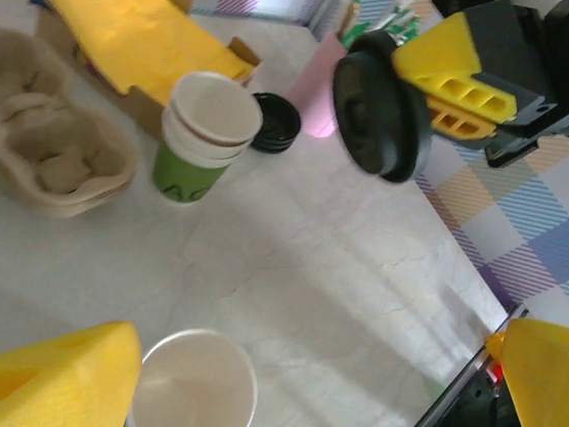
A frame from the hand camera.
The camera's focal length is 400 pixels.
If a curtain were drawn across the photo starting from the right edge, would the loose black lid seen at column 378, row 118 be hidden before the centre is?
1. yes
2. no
1
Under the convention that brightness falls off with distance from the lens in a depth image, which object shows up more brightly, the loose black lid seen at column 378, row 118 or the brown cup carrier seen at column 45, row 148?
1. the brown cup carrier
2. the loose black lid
2
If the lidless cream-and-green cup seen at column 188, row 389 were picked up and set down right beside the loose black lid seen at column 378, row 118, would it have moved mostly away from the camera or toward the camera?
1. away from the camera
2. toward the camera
2
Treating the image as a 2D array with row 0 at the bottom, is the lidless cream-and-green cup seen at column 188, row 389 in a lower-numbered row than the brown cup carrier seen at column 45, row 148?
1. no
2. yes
2
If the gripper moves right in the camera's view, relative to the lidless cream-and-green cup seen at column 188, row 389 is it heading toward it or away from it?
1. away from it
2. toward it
1
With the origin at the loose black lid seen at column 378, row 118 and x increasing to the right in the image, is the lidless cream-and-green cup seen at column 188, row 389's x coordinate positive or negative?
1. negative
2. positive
1
